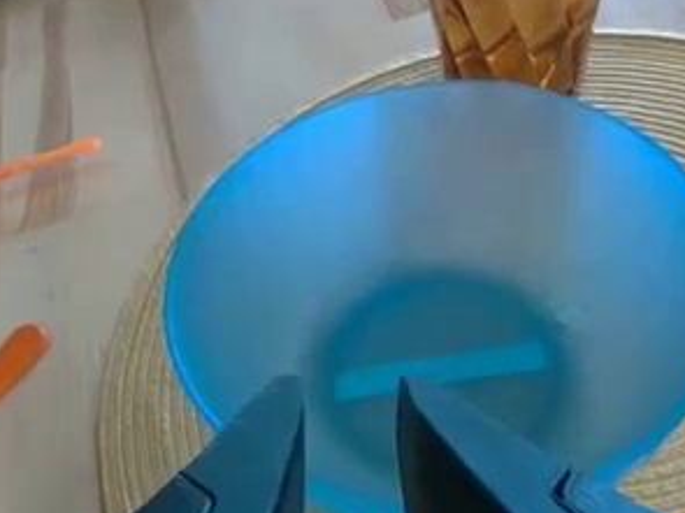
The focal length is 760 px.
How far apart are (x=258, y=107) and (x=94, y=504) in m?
0.229

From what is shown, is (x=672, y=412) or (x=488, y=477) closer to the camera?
(x=488, y=477)

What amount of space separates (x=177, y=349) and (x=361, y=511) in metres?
0.076

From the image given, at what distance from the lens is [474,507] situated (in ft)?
0.248

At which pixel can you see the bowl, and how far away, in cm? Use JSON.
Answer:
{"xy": [449, 316], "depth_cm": 30.5}

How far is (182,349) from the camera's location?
231mm

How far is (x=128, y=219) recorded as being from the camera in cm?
37.3

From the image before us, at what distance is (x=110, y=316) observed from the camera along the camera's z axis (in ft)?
1.090

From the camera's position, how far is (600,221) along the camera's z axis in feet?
0.910

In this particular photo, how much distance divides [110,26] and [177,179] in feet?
0.578

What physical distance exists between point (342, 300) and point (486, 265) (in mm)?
61

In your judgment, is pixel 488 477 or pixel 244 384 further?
pixel 244 384

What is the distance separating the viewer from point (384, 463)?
0.267 meters

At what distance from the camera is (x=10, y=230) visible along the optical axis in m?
0.381

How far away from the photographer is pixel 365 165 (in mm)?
304

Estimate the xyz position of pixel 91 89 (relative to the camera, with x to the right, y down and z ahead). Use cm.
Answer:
(-15.3, -10.1, 45.4)

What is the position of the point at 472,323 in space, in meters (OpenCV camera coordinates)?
(0.051, 0.027, 0.302)

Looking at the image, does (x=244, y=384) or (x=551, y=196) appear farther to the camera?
(x=551, y=196)
